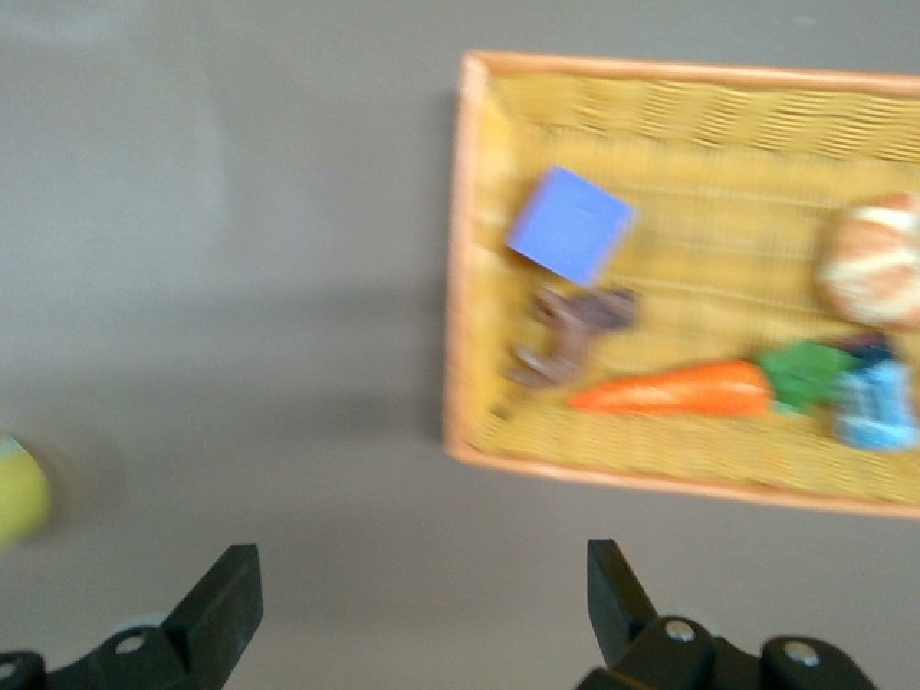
The yellow basket at pixel column 736, row 161 lies roughly 385 mm from the fingertips.
From the end effector fingertips to the purple cube at pixel column 569, row 229 it is 265 mm.
